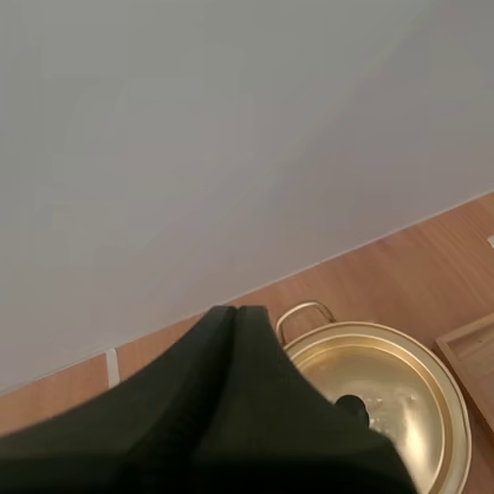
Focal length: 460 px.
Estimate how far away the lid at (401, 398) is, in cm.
34.3
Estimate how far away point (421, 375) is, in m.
0.37
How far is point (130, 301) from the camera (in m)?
0.48
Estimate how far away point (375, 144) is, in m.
0.44
